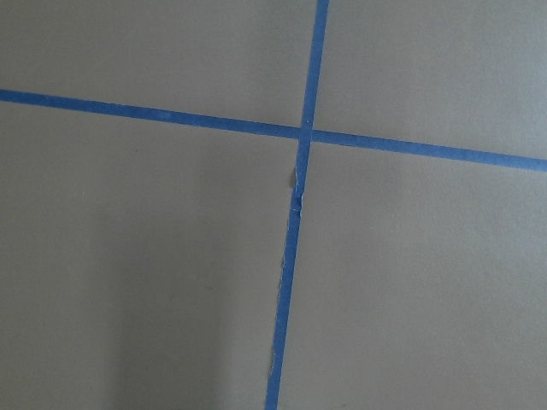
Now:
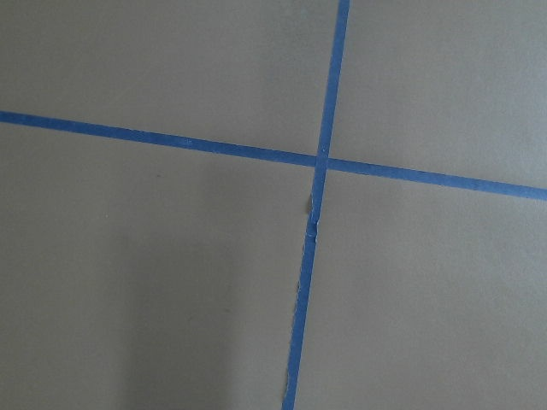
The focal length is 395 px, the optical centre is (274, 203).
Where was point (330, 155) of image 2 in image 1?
[314, 127]
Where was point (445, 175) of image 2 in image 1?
[433, 146]
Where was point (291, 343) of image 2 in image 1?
[276, 320]
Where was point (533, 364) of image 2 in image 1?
[524, 337]
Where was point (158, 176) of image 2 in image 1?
[136, 151]
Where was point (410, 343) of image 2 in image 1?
[398, 318]
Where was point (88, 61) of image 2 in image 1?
[60, 31]
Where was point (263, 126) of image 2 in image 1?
[244, 98]
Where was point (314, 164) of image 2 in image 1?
[297, 136]
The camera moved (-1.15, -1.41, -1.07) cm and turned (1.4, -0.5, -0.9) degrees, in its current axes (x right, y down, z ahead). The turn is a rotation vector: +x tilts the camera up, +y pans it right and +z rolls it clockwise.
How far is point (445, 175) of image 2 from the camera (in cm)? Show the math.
Match in image 1: (433, 146)
Lens distortion: small
Corrected for the turn = (433, 146) rotated by (-1.4, 0.5, 0.9) degrees = (437, 158)
Parallax in y = 158 - 175 = -17 px
Pixels from centre = 158 - 203 = -45 px
Depth = (focal length * move down - pixels from centre * move ahead) / parallax = (395 * (-1.41) - (-45) * (-1.07)) / (-17) = (-556.95 - 48.15) / (-17) = -605.1 / (-17) = 35.6 cm
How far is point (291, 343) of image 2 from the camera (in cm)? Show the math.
Match in image 1: (276, 320)
Lens distortion: small
Corrected for the turn = (276, 320) rotated by (-1.4, 0.5, 0.9) degrees = (278, 331)
Parallax in x = 278 - 291 = -13 px
Pixels from centre = 278 - 274 = 4 px
Depth = (focal length * move right - pixels from centre * move ahead) / parallax = (395 * (-1.15) - 4 * (-1.07)) / (-13) = (-454.25 - (-4.28)) / (-13) = -449.97 / (-13) = 34.6 cm
